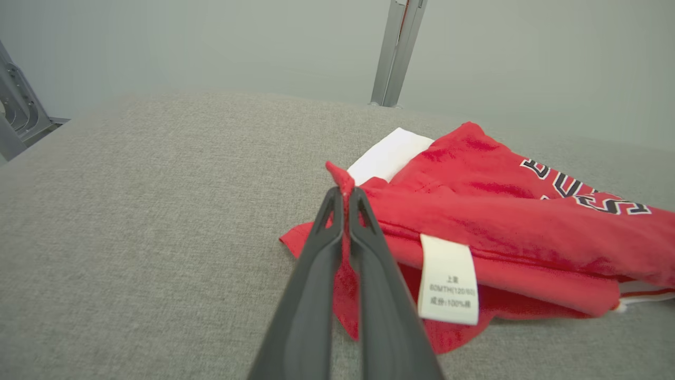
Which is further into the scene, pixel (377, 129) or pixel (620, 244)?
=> Pixel (377, 129)
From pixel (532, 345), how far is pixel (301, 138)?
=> Around 24.6 centimeters
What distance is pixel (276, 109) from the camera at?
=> Around 32.7 centimeters
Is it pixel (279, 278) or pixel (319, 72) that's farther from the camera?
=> Pixel (319, 72)
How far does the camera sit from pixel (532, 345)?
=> Around 14.8 centimeters
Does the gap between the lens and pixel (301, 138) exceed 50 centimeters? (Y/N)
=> N
